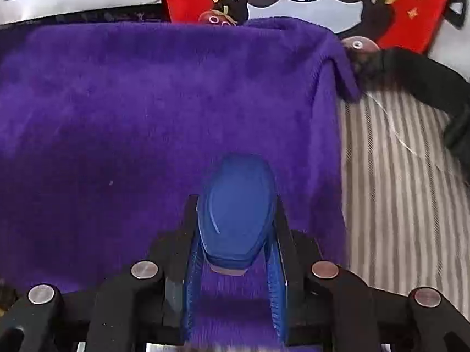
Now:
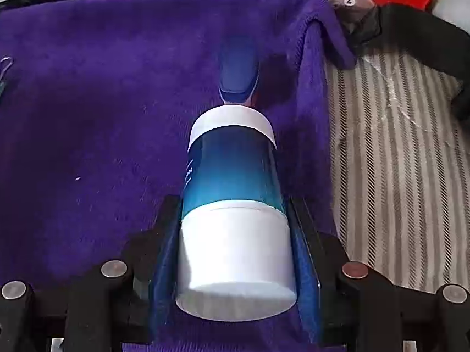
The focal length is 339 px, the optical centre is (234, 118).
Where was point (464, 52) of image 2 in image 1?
[455, 90]
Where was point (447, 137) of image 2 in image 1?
[438, 162]
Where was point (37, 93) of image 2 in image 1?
[71, 104]
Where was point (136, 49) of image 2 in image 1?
[168, 74]
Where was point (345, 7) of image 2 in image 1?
[354, 50]
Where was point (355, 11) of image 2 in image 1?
[362, 53]
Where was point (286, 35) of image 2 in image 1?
[303, 70]
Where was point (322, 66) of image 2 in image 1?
[333, 98]
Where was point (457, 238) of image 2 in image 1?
[447, 247]
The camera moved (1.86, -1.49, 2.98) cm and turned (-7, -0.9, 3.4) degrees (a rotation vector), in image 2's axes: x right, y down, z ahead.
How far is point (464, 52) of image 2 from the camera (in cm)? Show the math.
Same point in image 1: (455, 90)
Lens distortion: too large to triangulate
Depth by eye ≈ 18.8 cm
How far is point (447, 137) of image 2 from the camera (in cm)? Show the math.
Same point in image 1: (438, 162)
Lens distortion: too large to triangulate
Depth by eye ≈ 18.7 cm
